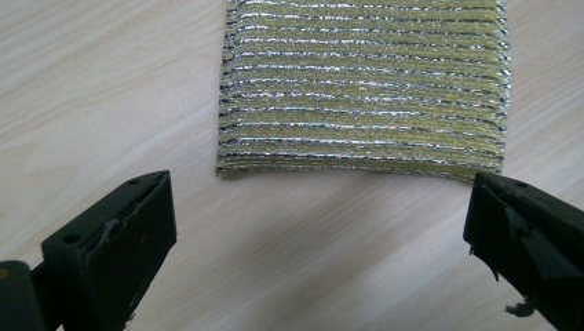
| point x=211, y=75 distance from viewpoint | 15.0 centimeters |
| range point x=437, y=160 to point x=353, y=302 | 7.5 centimeters |
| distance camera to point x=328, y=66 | 14.5 centimeters |
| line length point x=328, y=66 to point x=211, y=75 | 5.8 centimeters |
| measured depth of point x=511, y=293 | 13.4 centimeters |
